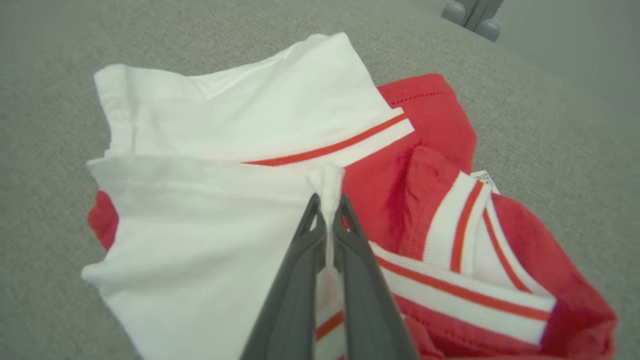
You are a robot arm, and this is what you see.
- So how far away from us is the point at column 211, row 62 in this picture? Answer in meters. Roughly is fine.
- It's about 0.18 m away.
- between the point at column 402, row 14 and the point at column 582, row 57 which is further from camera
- Looks like the point at column 582, row 57.
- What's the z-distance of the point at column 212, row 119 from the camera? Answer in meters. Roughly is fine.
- It's 0.13 m away.
